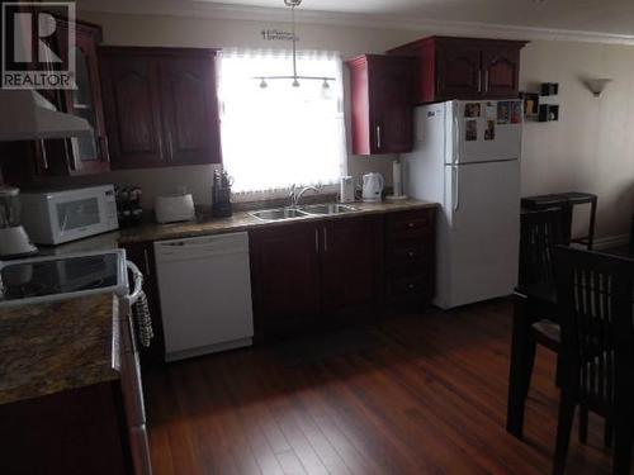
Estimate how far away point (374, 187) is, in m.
3.783
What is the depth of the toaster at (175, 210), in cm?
314.6
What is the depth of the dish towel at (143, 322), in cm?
211.9
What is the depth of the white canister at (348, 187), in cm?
376.8
